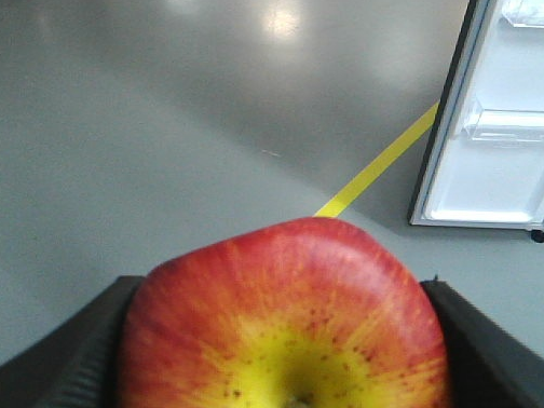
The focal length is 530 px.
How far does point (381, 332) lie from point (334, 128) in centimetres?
181.3

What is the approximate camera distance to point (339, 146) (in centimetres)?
180.7

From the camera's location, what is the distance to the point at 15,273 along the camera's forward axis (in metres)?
1.403

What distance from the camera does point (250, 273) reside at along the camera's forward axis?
98mm

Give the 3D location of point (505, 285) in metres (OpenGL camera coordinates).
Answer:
(0.613, -0.214, -1.401)

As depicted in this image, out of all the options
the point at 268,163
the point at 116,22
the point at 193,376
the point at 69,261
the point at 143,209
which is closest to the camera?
the point at 193,376

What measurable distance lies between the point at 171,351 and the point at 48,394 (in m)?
0.023

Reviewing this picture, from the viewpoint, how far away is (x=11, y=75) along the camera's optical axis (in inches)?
81.49

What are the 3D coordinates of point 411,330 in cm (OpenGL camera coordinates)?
(2.5, -2.3, -9.8)

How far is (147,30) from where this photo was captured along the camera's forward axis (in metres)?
2.362

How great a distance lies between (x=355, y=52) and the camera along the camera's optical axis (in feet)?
7.478

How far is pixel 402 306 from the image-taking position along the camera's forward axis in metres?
0.099

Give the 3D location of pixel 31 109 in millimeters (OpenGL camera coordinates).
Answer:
(-853, 337, -1915)

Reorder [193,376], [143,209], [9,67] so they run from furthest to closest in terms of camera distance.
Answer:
[9,67], [143,209], [193,376]

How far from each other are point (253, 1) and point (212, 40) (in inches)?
17.52

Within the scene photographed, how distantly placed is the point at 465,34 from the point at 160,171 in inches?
39.51

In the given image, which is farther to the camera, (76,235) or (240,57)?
(240,57)

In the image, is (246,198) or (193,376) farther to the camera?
(246,198)

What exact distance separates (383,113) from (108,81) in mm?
1058

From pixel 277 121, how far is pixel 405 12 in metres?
1.125

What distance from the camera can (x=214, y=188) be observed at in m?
1.643

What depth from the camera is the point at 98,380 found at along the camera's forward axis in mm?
88

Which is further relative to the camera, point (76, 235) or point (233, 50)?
point (233, 50)
